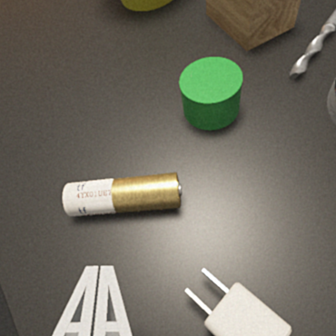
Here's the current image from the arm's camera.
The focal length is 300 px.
What is the depth value of the cylinder at (211,93)? A rough figure will do.
=> 19 centimetres
Depth of the surface at (323,6) from the viewer? A rough figure will do.
=> 25 centimetres
distance camera the charger at (245,326)
A rough figure will do.
=> 13 centimetres
I'd like to know how much farther the surface at (248,89) is than the surface at (219,294) from where the camera is. A rough figure will do.
=> 6 centimetres
How far is the battery at (123,194) from where the picture was taken? A rough figure will do.
=> 17 centimetres
The surface at (224,187) is how far from the camera? A rough figure will do.
=> 19 centimetres
What distance separates the surface at (259,142) from the camera? A rough figure will do.
=> 20 centimetres
What depth does the camera see the surface at (12,19) at? A rough figure will do.
=> 31 centimetres
